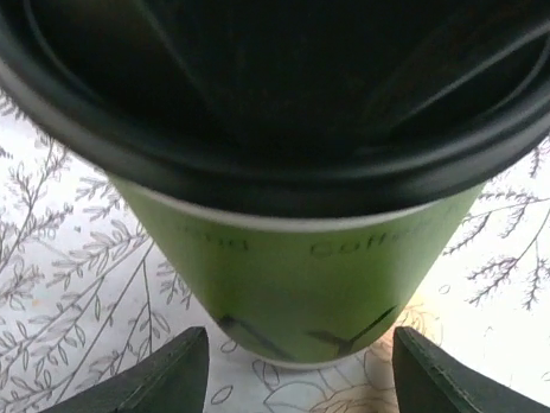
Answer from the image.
Prompt: Please find the distance between the takeout coffee cup and the gripper's fingertips. Answer in cm.
Response: 8.9 cm

Prompt: Lateral offset, tool tip to the black lid at <224, 177> in cm?
Response: Left 0.7 cm

